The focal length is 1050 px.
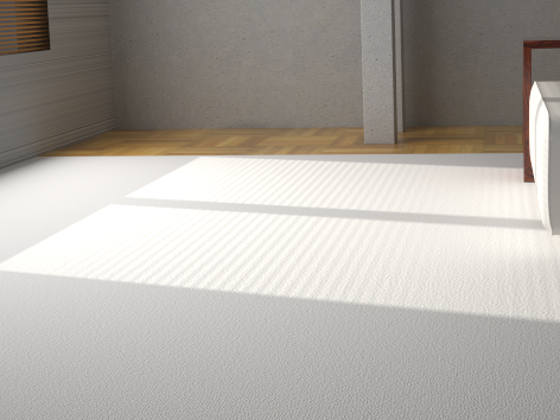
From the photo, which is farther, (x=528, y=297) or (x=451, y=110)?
(x=451, y=110)

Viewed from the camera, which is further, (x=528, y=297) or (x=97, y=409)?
(x=528, y=297)

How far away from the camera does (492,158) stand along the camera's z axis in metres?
6.05

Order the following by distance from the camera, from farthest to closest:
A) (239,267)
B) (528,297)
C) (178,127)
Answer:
(178,127) > (239,267) > (528,297)

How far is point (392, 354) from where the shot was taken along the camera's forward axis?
9.23 feet

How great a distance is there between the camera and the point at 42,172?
20.3 ft

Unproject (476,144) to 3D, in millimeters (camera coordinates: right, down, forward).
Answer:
(1261, -421, 6657)

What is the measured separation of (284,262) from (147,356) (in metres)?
1.03

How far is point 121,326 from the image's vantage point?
3.18 metres

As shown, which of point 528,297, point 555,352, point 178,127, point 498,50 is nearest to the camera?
point 555,352

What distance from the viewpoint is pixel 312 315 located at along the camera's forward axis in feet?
10.5

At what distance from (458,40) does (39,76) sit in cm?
293

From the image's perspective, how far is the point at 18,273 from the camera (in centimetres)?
387

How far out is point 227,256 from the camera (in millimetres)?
3970

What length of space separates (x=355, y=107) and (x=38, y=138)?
2301 millimetres

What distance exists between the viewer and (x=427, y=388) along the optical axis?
256 centimetres

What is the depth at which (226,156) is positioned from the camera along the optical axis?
656 centimetres

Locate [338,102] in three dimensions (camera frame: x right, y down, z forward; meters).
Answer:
(0.44, -0.80, 7.77)

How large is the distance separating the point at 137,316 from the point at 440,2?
4.85 metres

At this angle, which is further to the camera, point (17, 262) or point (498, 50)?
point (498, 50)

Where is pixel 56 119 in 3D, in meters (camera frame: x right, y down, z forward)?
(-1.48, -0.61, 7.12)

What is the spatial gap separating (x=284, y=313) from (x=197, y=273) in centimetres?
61

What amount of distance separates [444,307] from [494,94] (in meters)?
4.60
